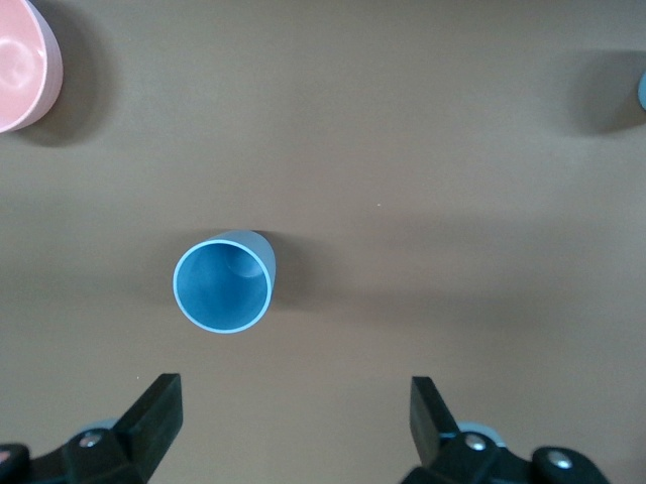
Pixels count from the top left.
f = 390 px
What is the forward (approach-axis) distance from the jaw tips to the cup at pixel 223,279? 23.3 centimetres
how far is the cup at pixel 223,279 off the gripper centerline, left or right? left: 9.0 centimetres
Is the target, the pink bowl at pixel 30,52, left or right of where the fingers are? left
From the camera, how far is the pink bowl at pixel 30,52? 36.0 centimetres
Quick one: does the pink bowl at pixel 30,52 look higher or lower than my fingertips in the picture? higher
